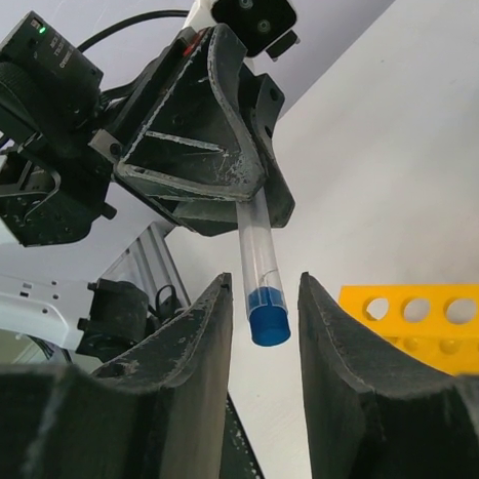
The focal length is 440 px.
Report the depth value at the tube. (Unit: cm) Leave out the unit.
14.6
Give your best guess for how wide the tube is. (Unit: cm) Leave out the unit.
1.2
